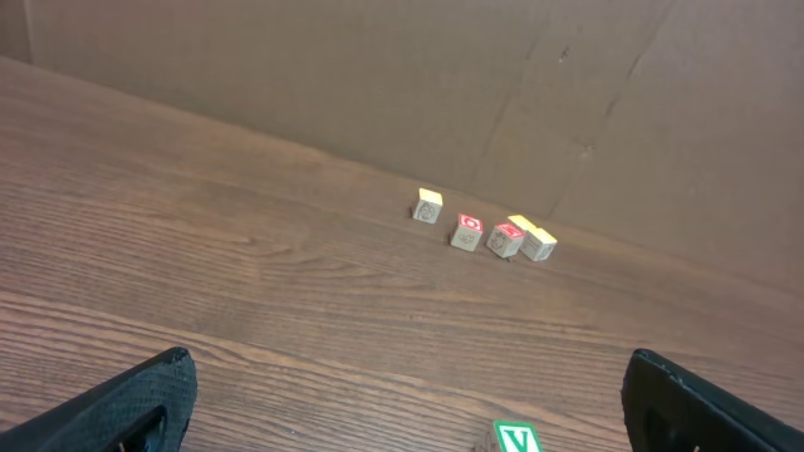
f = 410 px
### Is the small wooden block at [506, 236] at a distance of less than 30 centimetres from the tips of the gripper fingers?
No

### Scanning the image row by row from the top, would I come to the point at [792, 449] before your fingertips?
No

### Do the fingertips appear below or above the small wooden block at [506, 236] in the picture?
Below

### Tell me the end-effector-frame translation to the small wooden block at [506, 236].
Right by 12.5 centimetres, then down by 15.6 centimetres, then forward by 36.9 centimetres

